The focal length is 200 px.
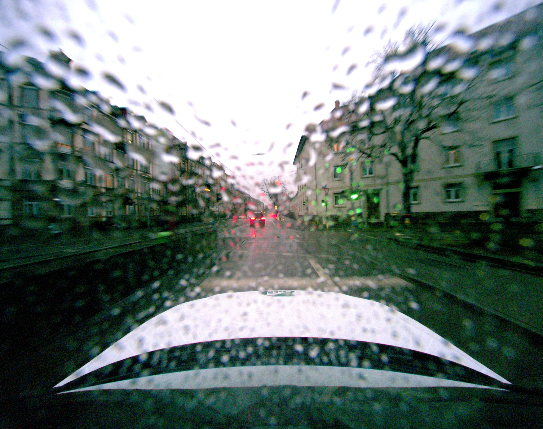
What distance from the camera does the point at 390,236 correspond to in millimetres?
11939

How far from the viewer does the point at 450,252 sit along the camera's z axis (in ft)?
21.5

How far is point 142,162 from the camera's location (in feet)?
16.3

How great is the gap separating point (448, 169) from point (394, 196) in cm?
464

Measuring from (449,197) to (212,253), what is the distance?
2081 cm

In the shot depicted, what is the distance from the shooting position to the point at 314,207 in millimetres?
23704

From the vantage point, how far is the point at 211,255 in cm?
706

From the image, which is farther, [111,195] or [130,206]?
[130,206]

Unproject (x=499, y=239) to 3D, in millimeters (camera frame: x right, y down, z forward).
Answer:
(7704, 889, 6970)

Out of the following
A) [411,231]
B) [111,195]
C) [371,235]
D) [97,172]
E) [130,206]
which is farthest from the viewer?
[130,206]

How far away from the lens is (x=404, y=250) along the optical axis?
764 centimetres

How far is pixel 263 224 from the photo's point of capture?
2476 cm

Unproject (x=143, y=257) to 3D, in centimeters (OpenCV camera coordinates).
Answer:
(-243, 80, 374)

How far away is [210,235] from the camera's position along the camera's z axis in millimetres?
7555

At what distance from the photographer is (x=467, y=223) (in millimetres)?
16089

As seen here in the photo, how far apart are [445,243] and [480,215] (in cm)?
1378

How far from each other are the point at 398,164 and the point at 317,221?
9.92 metres

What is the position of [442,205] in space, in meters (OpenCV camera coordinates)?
(14.93, -0.70, 18.10)

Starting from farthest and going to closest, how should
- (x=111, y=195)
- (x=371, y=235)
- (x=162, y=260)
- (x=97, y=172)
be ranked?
1. (x=111, y=195)
2. (x=97, y=172)
3. (x=371, y=235)
4. (x=162, y=260)

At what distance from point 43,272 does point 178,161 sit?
3496 mm

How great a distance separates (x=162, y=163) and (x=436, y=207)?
21.9 meters

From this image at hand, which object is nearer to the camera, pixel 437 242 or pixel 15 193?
pixel 437 242

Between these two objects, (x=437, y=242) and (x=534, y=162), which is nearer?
(x=437, y=242)
